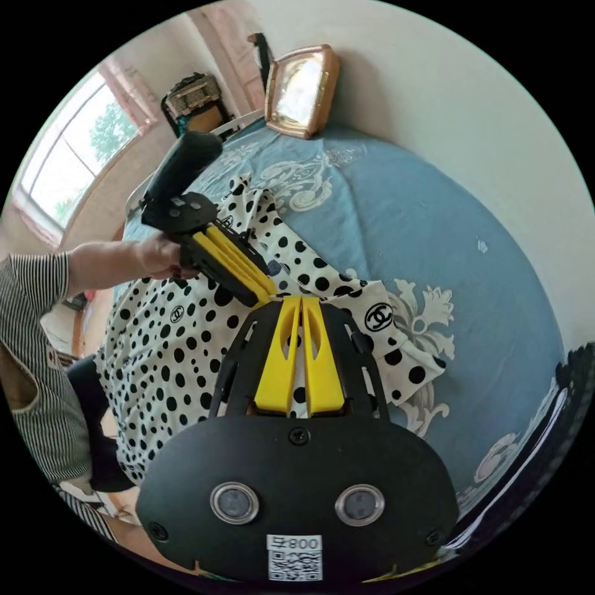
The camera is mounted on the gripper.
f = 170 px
Checking pixel (427, 234) against pixel (434, 310), the one with less depth is pixel (434, 310).
Seen from the camera, pixel (227, 332) lies at a depth of 24 centimetres.
Of pixel (314, 215) and pixel (395, 376), the one farther from the camera is pixel (314, 215).
The estimated distance from pixel (434, 310) to pixel (354, 390) is 20 centimetres.
The image puts pixel (354, 390) at a depth of 6 centimetres.
The distance between the camera and pixel (284, 244) comes out to 27 centimetres.
